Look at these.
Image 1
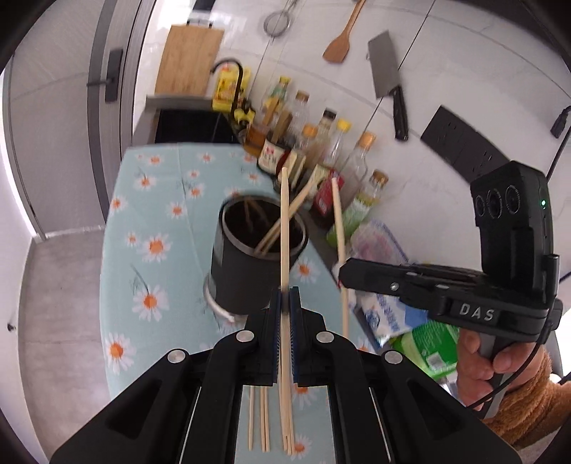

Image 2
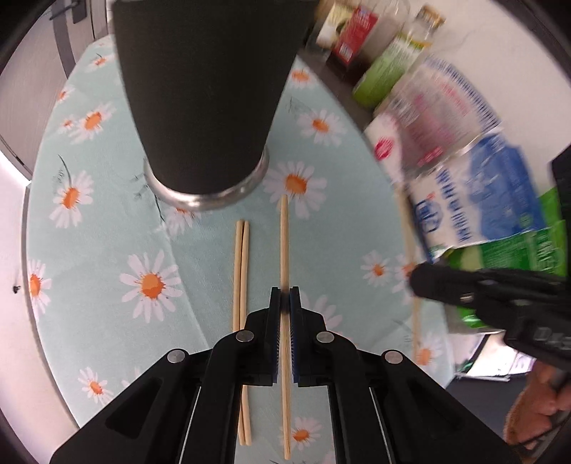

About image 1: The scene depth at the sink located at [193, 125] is 35 inches.
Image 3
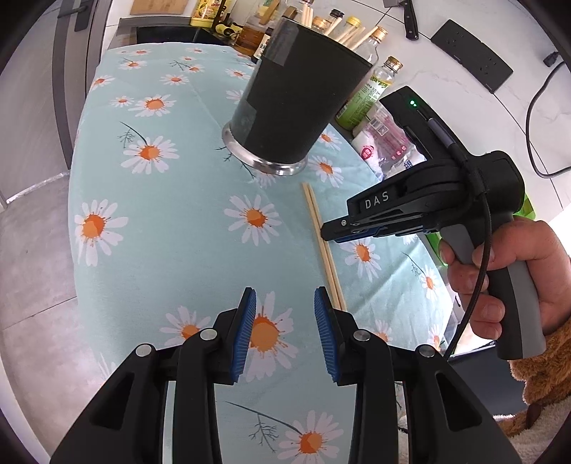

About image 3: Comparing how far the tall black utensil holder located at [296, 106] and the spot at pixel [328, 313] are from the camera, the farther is the tall black utensil holder located at [296, 106].
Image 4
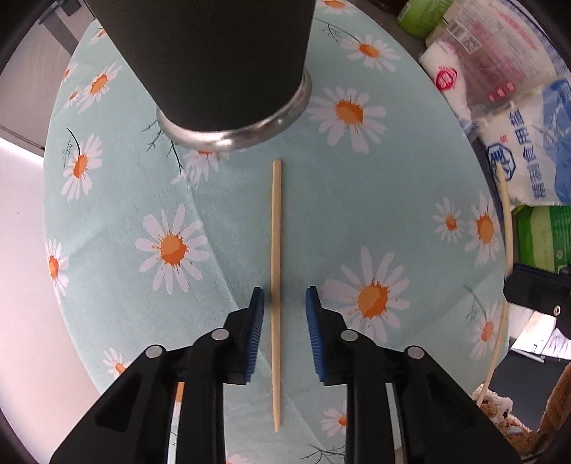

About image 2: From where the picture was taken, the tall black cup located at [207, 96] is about 3 inches away.
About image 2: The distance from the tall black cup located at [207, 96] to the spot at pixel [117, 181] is 6 inches.
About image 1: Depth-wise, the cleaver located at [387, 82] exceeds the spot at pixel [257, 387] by 4 inches.
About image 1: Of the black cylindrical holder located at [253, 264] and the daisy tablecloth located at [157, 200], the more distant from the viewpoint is the daisy tablecloth.
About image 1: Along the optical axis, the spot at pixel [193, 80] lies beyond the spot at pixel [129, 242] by 17 inches.
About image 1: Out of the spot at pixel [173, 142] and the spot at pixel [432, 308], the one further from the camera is the spot at pixel [173, 142].
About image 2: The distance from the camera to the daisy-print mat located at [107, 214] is 6 inches.
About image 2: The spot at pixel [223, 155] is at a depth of 5 inches.
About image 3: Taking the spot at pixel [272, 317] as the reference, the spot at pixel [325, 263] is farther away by 2 inches.
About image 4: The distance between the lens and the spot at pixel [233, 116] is 4 inches.
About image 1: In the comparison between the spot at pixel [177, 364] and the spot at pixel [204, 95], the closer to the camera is the spot at pixel [177, 364].
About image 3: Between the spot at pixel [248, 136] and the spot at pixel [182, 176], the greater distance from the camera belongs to the spot at pixel [248, 136].
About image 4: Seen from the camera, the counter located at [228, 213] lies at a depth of 5 inches.
